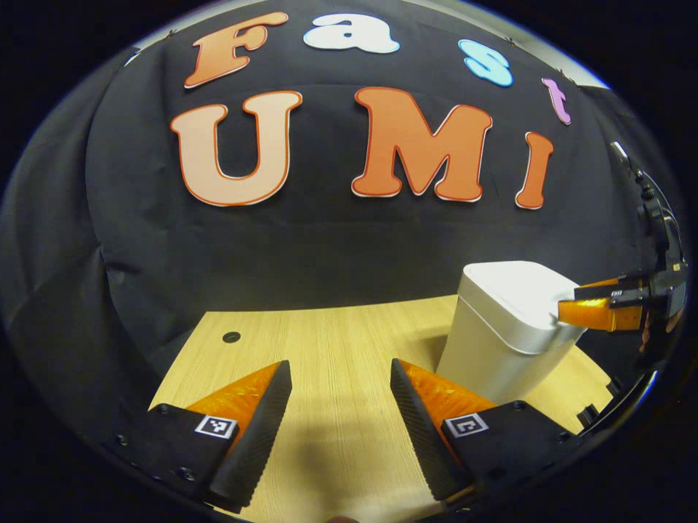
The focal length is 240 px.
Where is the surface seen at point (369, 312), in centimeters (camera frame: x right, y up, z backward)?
(6.2, -17.1, -66.7)

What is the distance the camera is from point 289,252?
544 millimetres

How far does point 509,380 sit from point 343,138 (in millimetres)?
558

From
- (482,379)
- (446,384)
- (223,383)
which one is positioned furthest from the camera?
(223,383)

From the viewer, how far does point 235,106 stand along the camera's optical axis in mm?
340

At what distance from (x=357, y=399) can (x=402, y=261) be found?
0.400 metres

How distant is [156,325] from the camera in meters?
0.457

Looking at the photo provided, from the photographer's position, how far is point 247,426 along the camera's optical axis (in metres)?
0.065

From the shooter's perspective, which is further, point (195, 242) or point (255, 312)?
point (255, 312)

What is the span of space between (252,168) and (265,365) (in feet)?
1.650

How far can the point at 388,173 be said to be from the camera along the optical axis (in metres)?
0.469

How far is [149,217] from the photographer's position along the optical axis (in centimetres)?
41.2

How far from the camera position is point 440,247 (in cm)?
59.4

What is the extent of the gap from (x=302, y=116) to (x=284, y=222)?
0.884 ft

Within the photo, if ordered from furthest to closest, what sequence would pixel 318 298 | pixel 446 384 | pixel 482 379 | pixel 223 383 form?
pixel 318 298 → pixel 223 383 → pixel 482 379 → pixel 446 384

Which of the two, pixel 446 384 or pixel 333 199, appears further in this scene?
pixel 333 199

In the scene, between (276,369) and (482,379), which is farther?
(482,379)

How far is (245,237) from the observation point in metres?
0.504

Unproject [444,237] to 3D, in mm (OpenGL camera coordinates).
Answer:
(254, 72, -578)

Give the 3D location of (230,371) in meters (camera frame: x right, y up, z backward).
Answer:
(-0.273, -0.292, -0.435)

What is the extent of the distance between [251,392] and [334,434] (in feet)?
1.164

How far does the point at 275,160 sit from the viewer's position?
41.6 cm

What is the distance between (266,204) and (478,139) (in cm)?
54.1
